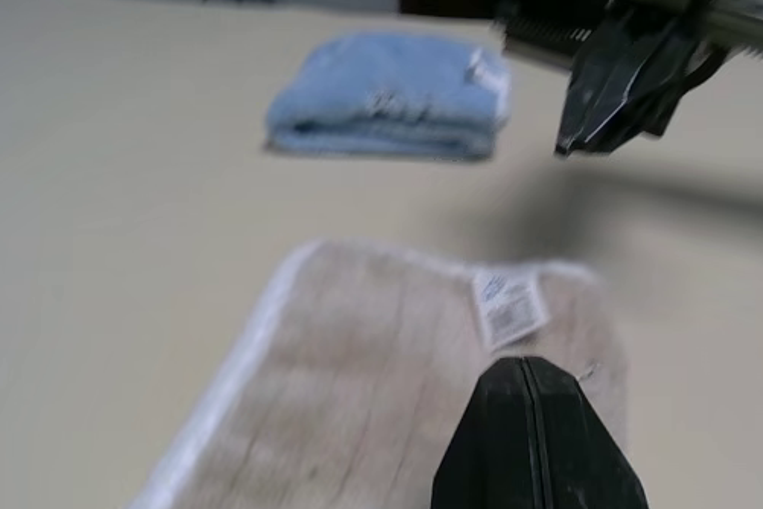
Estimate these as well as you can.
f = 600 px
**Width across the light blue folded cloth, please. Reply in plain English.**
The physical width of the light blue folded cloth comes out to 15.3 centimetres.

**Could you tell me the width of the small white label? Reply in plain English.**
The breadth of the small white label is about 2.5 centimetres.

**camera to the small white label distance pls
Reply in plain English.**
As far as I can tell, the small white label is 22.2 centimetres from the camera.

